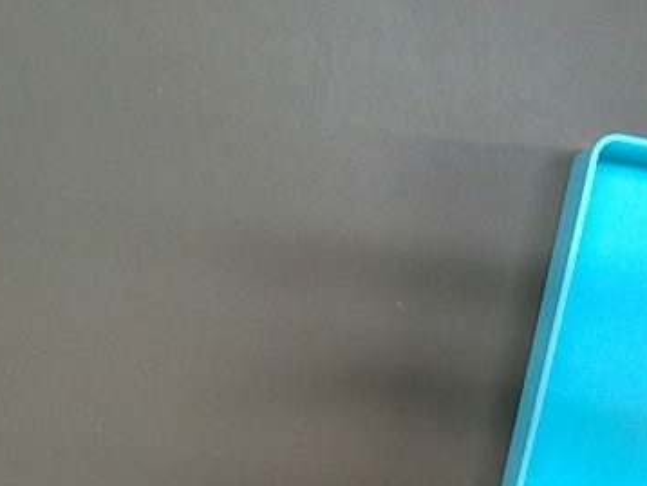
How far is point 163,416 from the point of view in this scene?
0.579 meters

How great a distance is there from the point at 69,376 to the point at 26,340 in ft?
0.145

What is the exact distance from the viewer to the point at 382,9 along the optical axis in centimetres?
50.9

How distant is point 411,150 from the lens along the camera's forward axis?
0.519m

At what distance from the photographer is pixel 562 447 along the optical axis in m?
0.529

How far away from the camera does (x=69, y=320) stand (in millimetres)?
579

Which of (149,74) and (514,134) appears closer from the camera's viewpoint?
(514,134)

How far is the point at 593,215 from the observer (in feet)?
1.647

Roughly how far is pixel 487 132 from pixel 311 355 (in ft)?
0.709

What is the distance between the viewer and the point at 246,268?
21.66 inches

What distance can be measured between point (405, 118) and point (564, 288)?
175mm

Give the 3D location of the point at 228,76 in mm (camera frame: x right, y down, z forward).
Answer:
(-66, -118, 533)

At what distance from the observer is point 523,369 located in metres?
0.527

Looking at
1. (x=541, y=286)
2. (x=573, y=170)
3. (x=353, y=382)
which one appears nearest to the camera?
(x=573, y=170)

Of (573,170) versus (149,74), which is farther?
(149,74)

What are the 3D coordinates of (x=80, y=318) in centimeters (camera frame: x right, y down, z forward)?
(-19.1, 6.2, 57.7)

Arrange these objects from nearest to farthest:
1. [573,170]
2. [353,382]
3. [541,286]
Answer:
[573,170], [541,286], [353,382]

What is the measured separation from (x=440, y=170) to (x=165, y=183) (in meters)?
0.206

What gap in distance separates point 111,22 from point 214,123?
0.100m

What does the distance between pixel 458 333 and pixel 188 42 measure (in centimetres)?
29.0

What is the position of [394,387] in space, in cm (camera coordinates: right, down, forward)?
(5.7, 11.5, 54.5)

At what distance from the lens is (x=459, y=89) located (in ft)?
1.665

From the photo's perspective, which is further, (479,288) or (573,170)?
(479,288)
